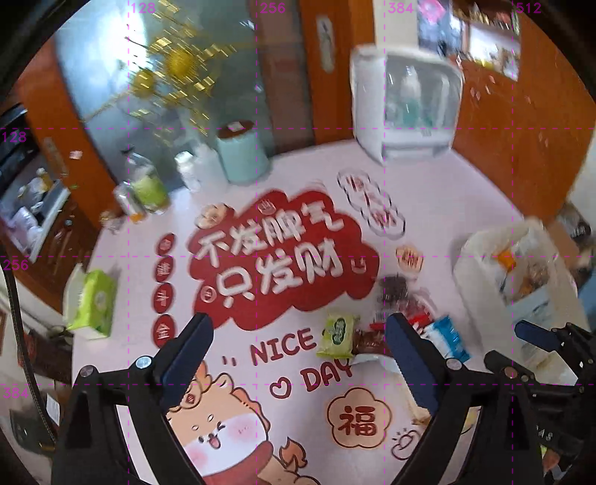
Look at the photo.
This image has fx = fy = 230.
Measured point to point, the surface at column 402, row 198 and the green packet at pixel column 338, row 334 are 32.2 cm apart.
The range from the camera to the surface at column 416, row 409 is 21.7 cm.
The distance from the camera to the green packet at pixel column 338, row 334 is 28.3 cm.
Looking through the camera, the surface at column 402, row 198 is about 44.0 cm away.
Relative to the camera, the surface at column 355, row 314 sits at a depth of 31.2 cm.
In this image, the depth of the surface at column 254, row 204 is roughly 47.6 cm.
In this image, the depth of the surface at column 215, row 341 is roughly 30.8 cm.
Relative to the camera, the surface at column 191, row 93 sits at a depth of 39.9 cm.
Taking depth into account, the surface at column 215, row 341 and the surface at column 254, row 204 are 28.9 cm apart.
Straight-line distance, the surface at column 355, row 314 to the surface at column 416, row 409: 16.6 cm.
